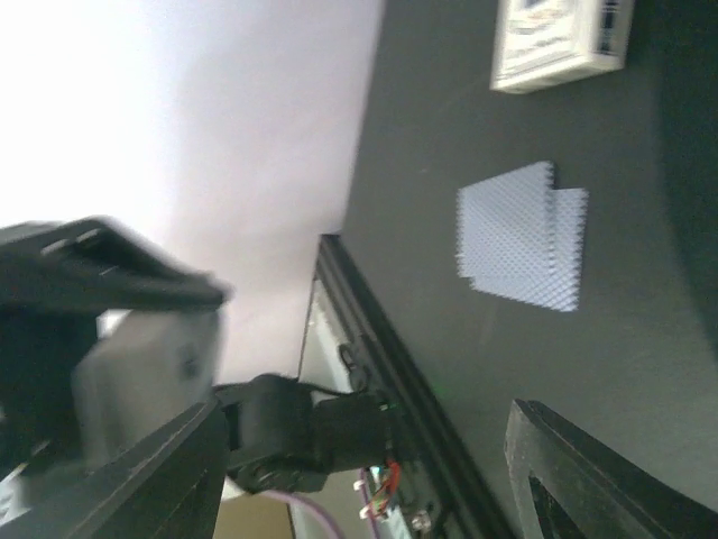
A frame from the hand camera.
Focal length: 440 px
The camera sees pixel (477, 48) at a depth of 29.1cm.
Seen from the camera, pixel (236, 96) lies at a depth of 51.1cm.
The depth of pixel (297, 224) is 62.0cm.
